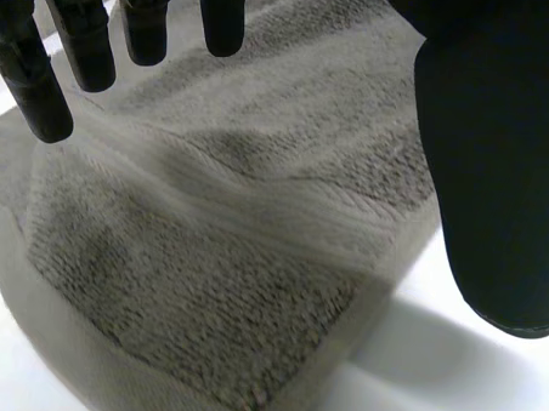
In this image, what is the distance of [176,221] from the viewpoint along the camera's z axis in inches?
14.81

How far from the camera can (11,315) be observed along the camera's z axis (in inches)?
13.77

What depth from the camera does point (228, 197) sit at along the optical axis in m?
0.378

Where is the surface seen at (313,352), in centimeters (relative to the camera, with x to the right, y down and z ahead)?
(2.4, 9.1, 29.2)

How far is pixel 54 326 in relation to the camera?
33.1 centimetres

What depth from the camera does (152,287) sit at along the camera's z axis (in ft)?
1.111

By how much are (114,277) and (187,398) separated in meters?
0.115

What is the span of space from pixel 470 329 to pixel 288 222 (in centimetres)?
14.0

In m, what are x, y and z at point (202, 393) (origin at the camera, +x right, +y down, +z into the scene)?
(-0.043, 0.114, 0.279)

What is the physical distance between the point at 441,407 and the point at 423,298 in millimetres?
70

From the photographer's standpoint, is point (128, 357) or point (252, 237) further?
point (252, 237)

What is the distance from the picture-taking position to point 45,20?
2.157ft

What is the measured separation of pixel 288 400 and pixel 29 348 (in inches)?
7.64

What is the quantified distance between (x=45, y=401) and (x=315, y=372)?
0.179 metres

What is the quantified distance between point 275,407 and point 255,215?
0.146 metres

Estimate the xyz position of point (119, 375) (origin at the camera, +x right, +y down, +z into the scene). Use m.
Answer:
(-0.100, 0.110, 0.296)

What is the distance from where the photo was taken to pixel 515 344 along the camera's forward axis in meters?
0.285

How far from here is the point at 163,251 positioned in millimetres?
362

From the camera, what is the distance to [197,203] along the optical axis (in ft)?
1.251
